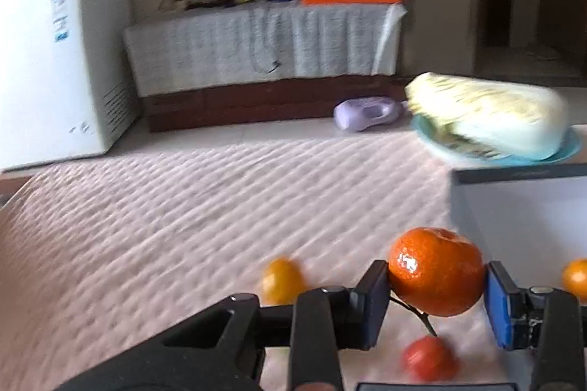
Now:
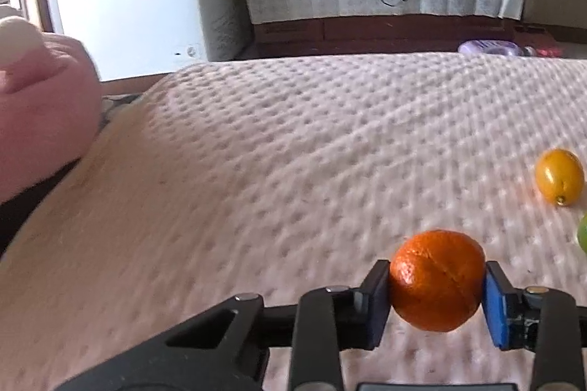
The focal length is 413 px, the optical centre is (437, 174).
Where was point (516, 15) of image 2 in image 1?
[390, 70]
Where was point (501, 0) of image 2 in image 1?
[373, 57]
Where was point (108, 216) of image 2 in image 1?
out of view
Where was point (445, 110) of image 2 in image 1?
[224, 213]
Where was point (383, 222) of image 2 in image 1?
[144, 327]
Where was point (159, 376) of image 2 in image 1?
on the gripper
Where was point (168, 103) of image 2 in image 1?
[27, 209]
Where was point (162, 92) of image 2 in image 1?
[24, 197]
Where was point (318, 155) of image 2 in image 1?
[114, 265]
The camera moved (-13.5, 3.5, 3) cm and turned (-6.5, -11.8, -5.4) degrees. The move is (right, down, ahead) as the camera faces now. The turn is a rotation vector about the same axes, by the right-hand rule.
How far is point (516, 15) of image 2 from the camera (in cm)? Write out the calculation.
In image 1: (390, 70)
Lens distortion: too large to triangulate
Depth: about 162.7 cm
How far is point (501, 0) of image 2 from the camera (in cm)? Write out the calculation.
In image 1: (373, 57)
Lens distortion: too large to triangulate
Depth: about 160.3 cm
